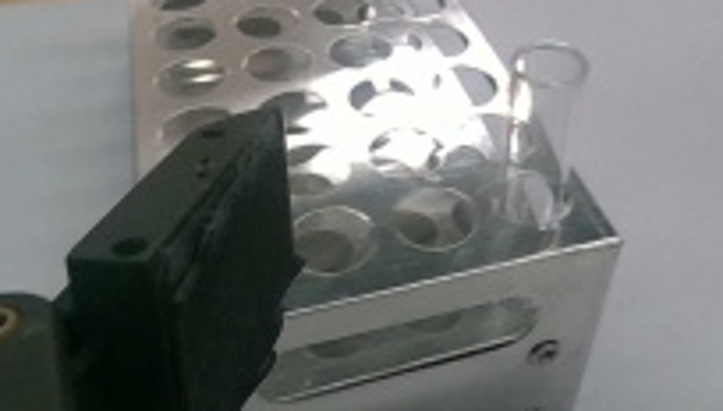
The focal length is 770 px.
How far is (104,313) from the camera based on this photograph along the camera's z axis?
7.1 centimetres

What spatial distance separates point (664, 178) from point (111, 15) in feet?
0.89

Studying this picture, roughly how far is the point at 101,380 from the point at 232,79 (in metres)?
0.15

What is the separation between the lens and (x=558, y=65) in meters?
0.16

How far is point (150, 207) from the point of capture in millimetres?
78

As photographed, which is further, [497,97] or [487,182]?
[497,97]

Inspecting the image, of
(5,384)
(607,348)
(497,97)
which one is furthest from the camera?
(607,348)

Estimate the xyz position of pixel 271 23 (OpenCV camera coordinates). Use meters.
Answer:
(-0.027, -0.056, 0.236)

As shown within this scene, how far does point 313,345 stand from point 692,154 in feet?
0.64

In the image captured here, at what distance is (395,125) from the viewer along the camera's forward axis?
0.20 meters

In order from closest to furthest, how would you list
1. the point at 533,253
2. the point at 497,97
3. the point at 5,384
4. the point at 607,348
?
the point at 5,384 < the point at 533,253 < the point at 497,97 < the point at 607,348

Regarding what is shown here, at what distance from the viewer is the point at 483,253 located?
0.17 metres

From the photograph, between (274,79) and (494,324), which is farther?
(274,79)

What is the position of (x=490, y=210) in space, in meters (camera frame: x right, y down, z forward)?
(0.030, 0.001, 0.175)

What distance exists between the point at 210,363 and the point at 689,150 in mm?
265

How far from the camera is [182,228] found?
74 millimetres

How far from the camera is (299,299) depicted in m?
0.16

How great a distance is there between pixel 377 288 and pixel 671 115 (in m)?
0.21

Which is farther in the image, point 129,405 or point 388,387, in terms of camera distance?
point 388,387

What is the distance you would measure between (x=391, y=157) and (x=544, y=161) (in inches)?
1.48

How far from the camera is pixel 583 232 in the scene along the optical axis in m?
0.17

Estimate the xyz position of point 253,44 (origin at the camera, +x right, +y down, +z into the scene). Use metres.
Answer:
(-0.031, -0.047, 0.227)

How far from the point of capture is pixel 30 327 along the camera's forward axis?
6.9 cm
